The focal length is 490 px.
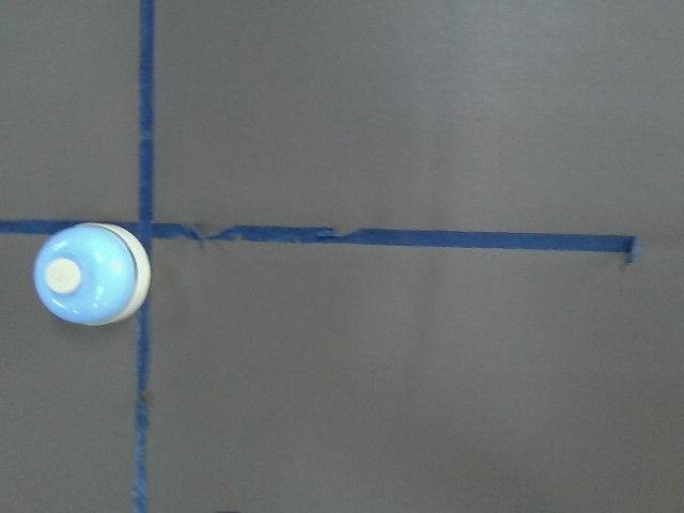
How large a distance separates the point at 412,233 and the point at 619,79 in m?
0.155

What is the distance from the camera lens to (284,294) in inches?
12.48

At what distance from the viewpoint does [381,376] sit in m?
0.312

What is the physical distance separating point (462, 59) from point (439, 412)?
0.721 ft

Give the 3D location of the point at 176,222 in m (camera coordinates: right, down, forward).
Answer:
(-0.109, -0.021, 0.322)

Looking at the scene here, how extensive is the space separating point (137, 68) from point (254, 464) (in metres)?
0.270

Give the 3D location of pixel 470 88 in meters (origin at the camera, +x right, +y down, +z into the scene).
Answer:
(0.079, -0.103, 0.305)

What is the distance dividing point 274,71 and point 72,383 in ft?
0.808

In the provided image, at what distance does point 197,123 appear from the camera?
1.053ft

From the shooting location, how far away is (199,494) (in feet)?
1.067

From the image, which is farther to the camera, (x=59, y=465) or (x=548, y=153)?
(x=59, y=465)

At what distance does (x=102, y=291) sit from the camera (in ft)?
0.958

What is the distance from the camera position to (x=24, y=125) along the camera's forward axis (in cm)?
33.1

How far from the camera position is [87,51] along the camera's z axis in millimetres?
327

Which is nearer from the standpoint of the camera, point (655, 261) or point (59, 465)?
point (655, 261)

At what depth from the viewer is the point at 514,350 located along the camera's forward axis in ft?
0.999

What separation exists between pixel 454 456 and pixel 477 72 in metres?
0.240

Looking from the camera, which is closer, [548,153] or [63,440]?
[548,153]

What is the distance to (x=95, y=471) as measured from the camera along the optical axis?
0.331 metres

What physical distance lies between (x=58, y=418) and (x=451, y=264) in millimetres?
281

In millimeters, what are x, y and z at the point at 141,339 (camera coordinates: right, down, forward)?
(-133, 56, 326)
